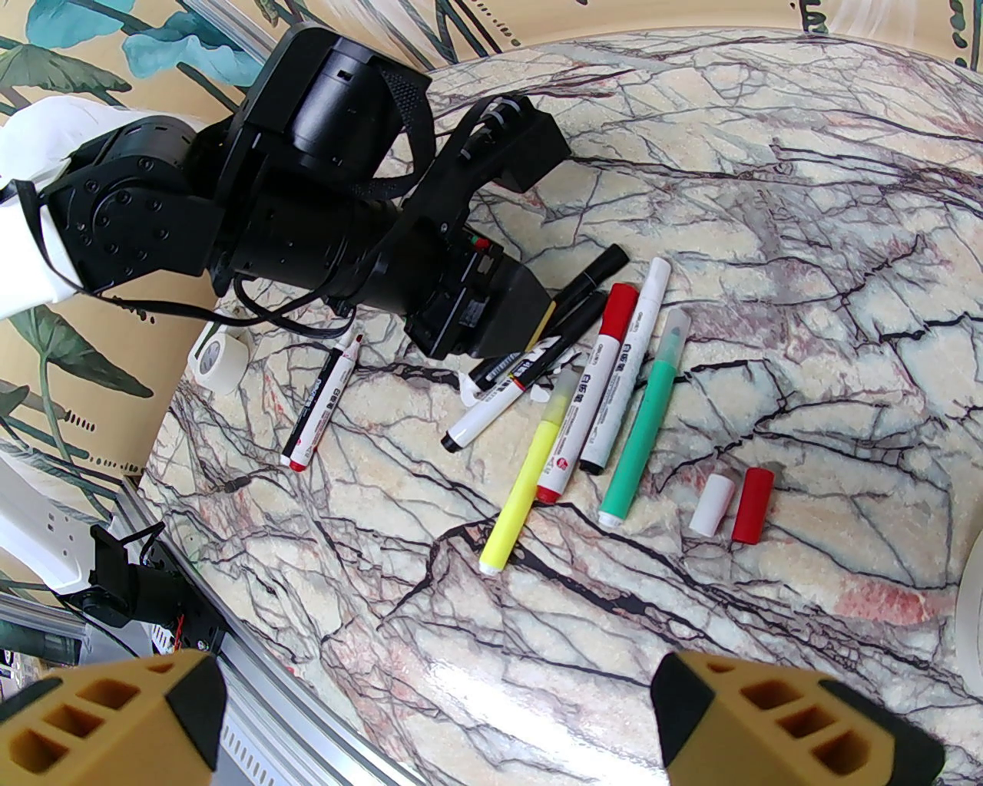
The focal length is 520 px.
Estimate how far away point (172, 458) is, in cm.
60.0
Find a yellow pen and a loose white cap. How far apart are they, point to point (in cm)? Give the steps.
Yellow pen: at (527, 490), depth ~ 30.0 cm
Loose white cap: at (712, 503), depth ~ 23.3 cm
Offset across the image ~ 8.8 cm
Depth offset = 30.0 - 23.3 = 6.7 cm
Total distance = sqrt(offset across the image**2 + depth offset**2) = sqrt(8.8**2 + 6.7**2) = 11.1 cm
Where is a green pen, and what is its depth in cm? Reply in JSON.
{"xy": [650, 415], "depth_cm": 27.2}
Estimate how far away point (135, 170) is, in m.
0.157
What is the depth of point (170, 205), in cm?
17.1
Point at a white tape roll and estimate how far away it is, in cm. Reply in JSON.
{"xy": [220, 355], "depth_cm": 54.0}
